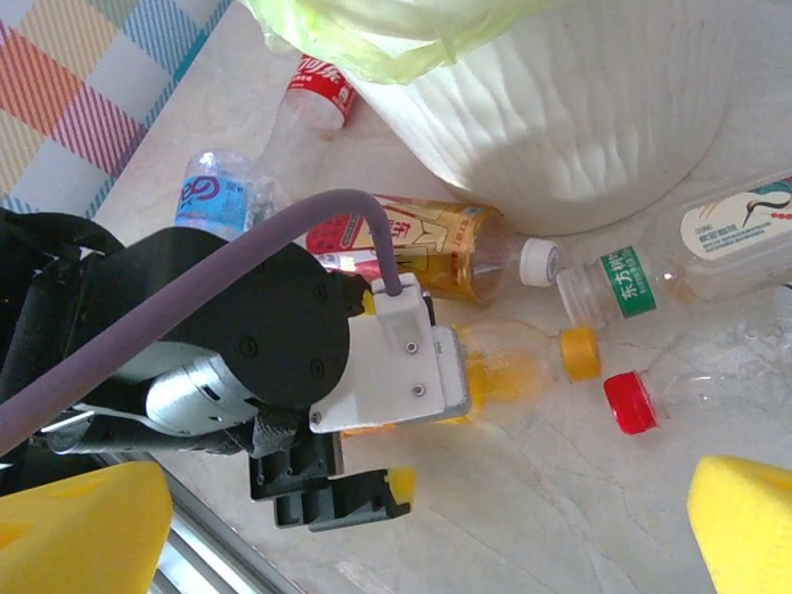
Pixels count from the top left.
The TCP must translate sideways to align with the bird-label bottle seen at (772, 229), by 0.174 metres right.
Moving straight along its axis, the tool tip reaches the level of the bird-label bottle seen at (772, 229) after 0.178 metres.
From where the picture was taken, the red cap is about 0.272 metres away.
In the left-right direction, the red cap is displaced from the claw by 0.107 metres right.
